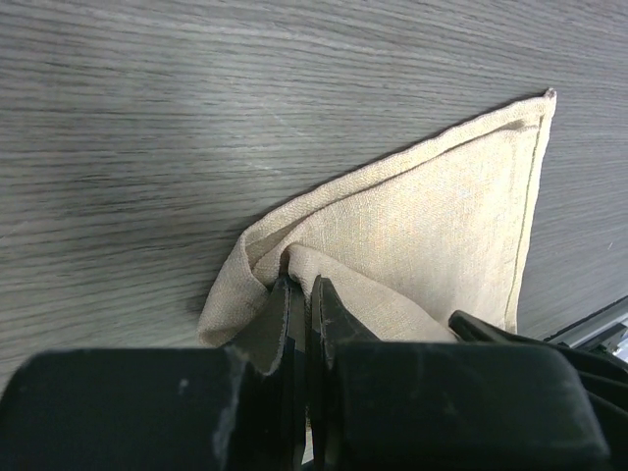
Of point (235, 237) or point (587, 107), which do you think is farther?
point (587, 107)

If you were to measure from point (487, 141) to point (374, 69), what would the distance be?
8.0cm

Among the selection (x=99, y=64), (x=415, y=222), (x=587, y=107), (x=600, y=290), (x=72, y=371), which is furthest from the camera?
(x=600, y=290)

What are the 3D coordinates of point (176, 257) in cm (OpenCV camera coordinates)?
(-4.5, 0.6, 12.5)

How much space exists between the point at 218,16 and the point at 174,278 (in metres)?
0.080

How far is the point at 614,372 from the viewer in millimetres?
181

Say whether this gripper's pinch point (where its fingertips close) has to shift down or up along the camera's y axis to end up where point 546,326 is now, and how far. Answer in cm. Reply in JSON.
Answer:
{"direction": "down", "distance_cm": 6.6}

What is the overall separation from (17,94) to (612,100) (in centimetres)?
29.8

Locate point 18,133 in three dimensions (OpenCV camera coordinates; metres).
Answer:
(-0.070, -0.024, 0.089)

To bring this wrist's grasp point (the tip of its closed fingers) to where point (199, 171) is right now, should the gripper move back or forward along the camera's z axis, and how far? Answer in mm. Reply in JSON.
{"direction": "back", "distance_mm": 33}

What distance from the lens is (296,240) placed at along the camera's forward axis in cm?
14.7

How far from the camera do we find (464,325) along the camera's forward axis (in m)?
0.189

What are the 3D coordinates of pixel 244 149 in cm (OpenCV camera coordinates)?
(-2.2, -2.8, 12.1)

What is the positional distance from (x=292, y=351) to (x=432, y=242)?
0.135m

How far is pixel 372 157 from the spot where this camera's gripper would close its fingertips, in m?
0.056

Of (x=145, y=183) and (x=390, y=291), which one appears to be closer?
(x=145, y=183)

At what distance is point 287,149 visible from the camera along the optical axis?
12.9cm

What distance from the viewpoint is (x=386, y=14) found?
0.127 meters

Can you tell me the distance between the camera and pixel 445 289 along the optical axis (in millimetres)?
223

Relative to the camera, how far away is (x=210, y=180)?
12.0 centimetres

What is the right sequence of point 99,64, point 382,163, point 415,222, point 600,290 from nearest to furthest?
point 99,64 → point 382,163 → point 415,222 → point 600,290

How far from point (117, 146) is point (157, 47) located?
2.8 centimetres

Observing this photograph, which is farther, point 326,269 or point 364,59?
point 326,269

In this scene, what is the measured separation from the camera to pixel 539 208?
9.70 inches

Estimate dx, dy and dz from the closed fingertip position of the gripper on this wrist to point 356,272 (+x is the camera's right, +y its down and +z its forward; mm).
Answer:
(22, -3, 21)

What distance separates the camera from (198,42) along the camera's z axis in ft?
0.332
